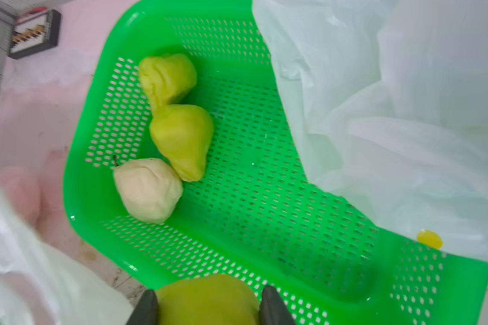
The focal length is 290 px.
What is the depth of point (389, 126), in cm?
16.9
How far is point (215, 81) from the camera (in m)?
0.373
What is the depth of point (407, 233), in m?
0.172
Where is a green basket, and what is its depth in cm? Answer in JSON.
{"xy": [383, 300], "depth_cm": 24.5}
